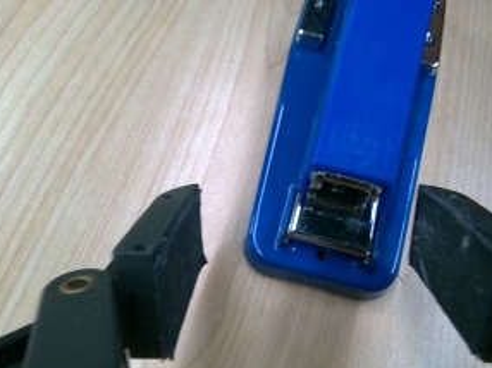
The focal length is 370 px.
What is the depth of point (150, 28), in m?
0.157
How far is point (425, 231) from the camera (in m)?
0.089
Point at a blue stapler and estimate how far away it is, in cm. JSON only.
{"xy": [324, 241], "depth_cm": 11.0}
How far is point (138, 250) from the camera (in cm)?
6.9
